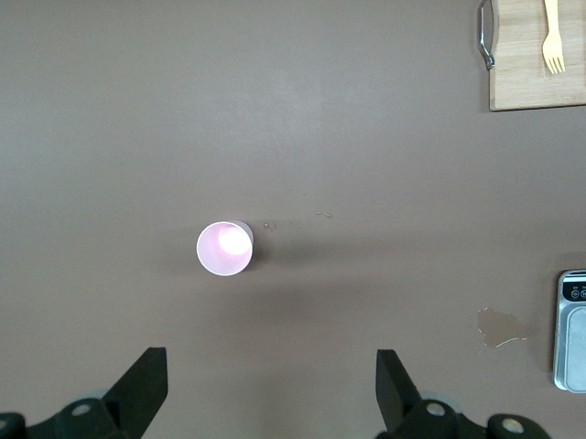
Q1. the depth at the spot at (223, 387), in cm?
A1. About 60.6 centimetres.

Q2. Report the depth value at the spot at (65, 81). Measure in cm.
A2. About 53.0 centimetres.

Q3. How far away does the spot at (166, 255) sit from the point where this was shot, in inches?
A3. About 22.5 inches.

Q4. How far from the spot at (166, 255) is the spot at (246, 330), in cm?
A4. About 18.0 centimetres.

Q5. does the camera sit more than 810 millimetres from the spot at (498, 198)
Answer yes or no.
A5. No.

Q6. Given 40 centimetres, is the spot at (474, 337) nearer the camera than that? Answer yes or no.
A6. No.

